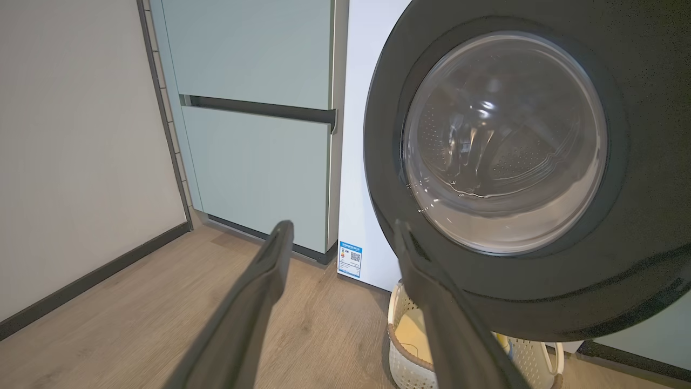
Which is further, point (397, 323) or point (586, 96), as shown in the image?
point (397, 323)

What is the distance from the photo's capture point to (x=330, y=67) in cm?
52.5

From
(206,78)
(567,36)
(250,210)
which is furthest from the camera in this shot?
(250,210)

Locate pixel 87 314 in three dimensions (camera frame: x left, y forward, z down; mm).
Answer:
(685, 664, 336)

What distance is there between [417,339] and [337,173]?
0.393 metres

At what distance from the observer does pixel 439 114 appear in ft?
1.655

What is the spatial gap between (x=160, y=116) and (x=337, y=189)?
0.628m

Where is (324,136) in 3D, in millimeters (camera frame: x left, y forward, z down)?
(47, 613, -118)

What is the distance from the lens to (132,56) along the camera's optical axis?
2.294 ft

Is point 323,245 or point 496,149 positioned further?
point 323,245

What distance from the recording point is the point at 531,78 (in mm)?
410

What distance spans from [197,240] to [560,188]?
1.100 metres

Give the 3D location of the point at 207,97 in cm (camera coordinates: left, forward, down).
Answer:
(39.3, 74.8, -26.0)

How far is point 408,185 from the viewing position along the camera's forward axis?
0.551m

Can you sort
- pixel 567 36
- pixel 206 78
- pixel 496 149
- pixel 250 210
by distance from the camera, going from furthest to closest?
pixel 250 210, pixel 206 78, pixel 496 149, pixel 567 36

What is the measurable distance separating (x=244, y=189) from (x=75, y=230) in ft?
1.488

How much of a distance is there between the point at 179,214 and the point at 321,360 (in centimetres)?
75.4

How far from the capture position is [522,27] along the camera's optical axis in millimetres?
378

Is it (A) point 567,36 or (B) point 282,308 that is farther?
(B) point 282,308

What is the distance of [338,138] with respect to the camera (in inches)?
24.15

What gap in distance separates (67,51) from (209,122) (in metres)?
0.340

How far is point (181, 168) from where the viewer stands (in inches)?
36.75

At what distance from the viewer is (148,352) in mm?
589
